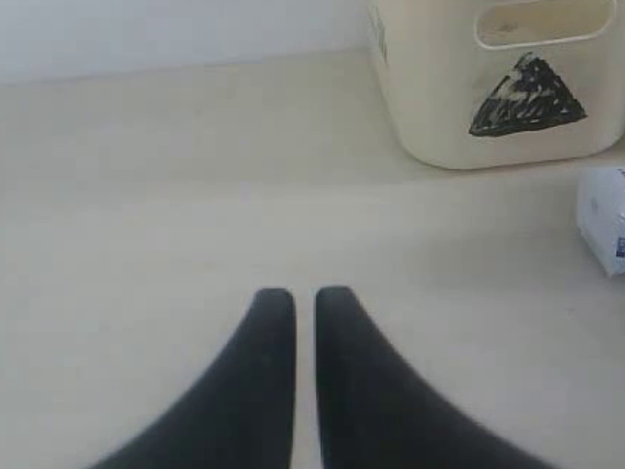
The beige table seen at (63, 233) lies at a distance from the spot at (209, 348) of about 160 mm.
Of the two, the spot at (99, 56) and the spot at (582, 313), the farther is the spot at (99, 56).
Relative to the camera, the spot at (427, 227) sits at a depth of 442 mm.
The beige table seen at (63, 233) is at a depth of 478 mm.
